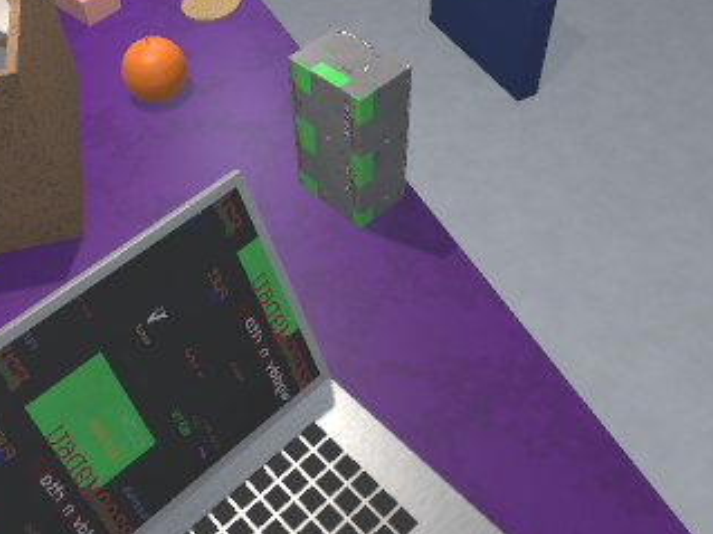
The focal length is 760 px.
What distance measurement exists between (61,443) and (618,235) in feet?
5.263

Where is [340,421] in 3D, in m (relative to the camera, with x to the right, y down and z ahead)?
(-0.015, 0.126, 0.640)

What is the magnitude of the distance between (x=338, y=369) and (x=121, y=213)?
0.305 m

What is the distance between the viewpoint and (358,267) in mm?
754

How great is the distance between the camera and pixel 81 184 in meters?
0.821

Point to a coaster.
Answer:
(211, 3)

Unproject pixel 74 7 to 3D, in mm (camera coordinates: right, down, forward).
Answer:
(-405, -376, 1022)

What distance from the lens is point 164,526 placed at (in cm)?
58.2

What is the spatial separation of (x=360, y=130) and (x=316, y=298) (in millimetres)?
166

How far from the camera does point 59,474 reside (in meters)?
0.514

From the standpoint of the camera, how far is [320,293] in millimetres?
734

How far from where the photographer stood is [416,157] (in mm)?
2056

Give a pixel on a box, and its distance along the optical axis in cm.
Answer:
(349, 124), 68.5 cm

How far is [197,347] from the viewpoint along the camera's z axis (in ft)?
1.854

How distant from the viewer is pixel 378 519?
1.937ft
